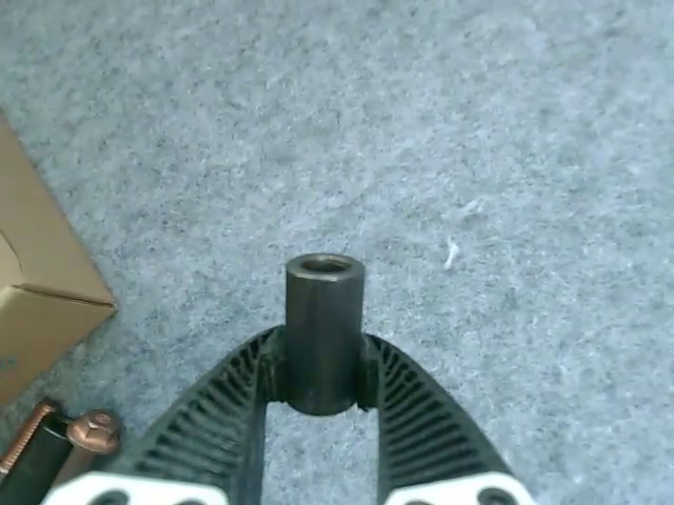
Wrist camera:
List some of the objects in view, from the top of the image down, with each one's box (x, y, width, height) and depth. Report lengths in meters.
brown cardboard box: [0, 116, 115, 289], 0.174 m
copper bolt: [0, 399, 60, 75], 0.190 m
copper bolt: [53, 409, 69, 77], 0.184 m

